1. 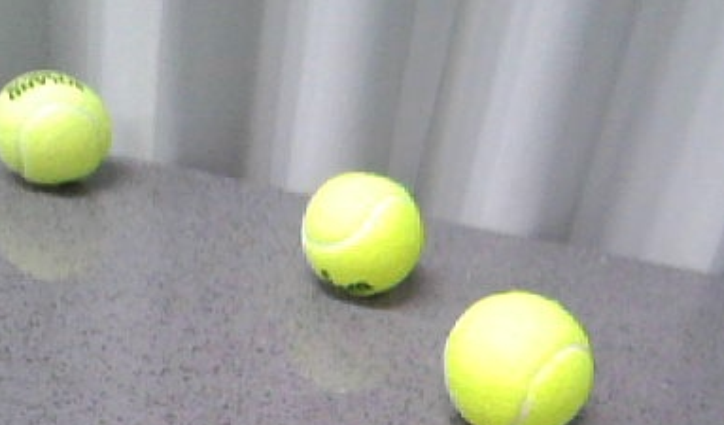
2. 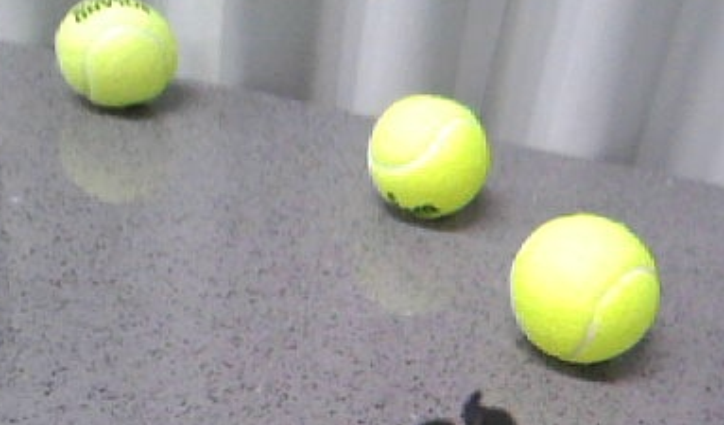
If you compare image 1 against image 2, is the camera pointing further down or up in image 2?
down
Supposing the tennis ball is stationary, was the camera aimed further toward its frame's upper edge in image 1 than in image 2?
yes
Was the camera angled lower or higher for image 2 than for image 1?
lower
